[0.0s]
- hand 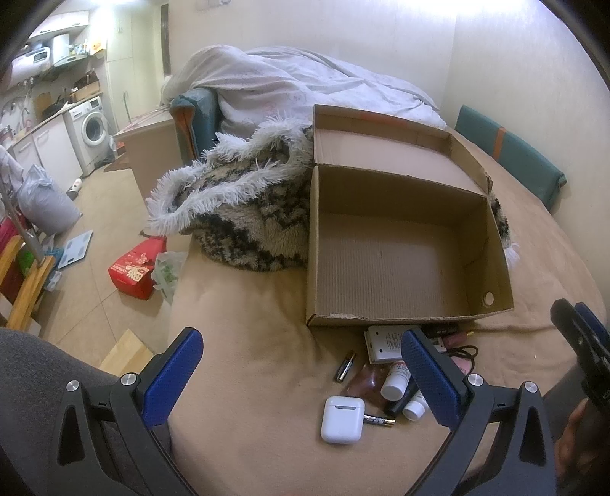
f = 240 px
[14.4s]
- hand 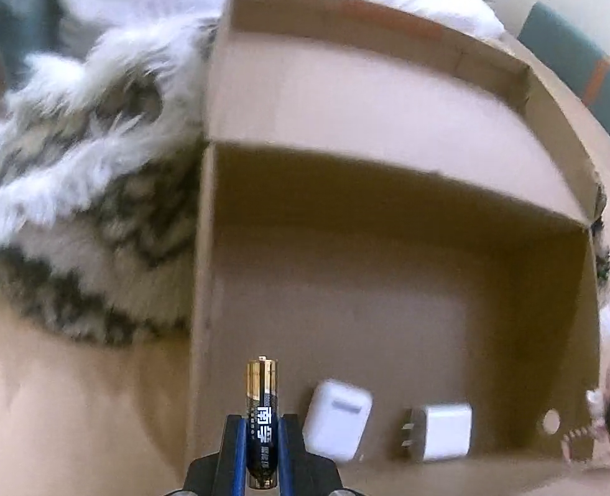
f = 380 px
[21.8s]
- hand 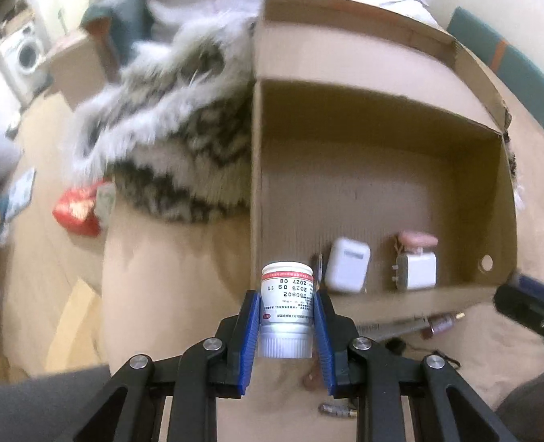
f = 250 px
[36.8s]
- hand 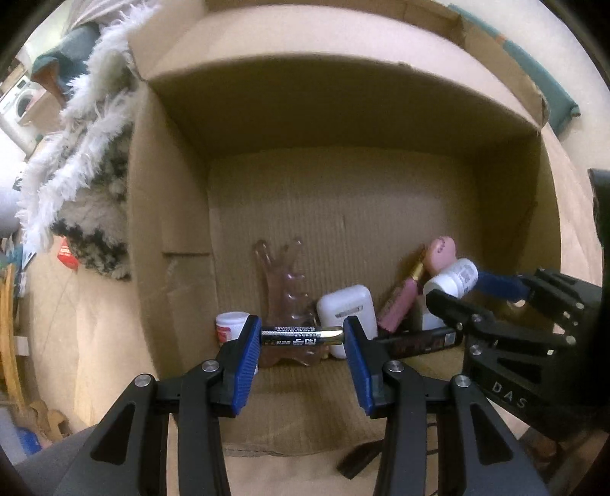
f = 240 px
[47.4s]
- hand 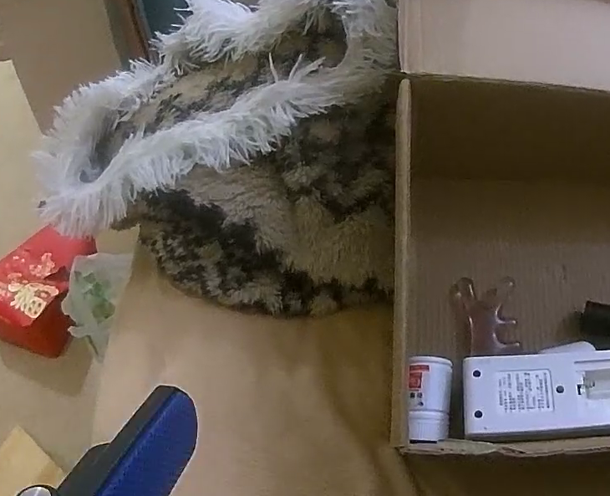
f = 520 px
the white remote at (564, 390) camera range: 23 centimeters
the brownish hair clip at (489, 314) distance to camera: 30 centimeters
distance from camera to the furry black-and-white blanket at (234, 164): 32 centimeters
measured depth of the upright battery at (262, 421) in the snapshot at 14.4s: 10 centimeters
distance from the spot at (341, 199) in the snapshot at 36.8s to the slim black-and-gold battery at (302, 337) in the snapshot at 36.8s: 11 centimeters
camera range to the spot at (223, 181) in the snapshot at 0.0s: 34 centimeters
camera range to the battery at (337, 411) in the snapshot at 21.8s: 19 centimeters
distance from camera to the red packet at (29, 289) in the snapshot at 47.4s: 85 centimeters
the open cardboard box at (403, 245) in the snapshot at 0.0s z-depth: 35 centimeters
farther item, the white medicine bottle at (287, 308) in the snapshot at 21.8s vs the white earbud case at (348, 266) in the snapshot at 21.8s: the white earbud case
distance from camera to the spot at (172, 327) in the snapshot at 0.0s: 27 centimeters
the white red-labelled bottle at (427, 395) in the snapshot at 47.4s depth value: 26 centimeters
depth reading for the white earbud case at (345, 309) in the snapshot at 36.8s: 16 centimeters
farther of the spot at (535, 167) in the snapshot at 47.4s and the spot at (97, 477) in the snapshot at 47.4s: the spot at (535, 167) in the snapshot at 47.4s
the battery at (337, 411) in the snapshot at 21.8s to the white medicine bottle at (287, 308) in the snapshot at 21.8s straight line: 18 centimeters
